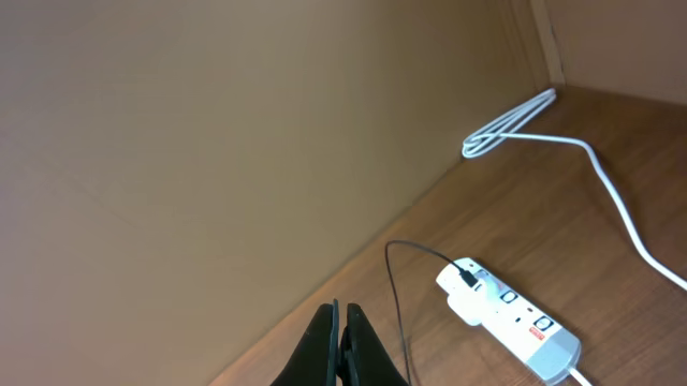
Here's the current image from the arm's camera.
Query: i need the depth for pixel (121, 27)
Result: 434 mm.
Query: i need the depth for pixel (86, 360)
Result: 622 mm.
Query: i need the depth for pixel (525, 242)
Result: 537 mm.
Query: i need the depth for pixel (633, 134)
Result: 546 mm.
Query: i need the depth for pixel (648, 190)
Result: 481 mm.
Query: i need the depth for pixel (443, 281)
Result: 548 mm.
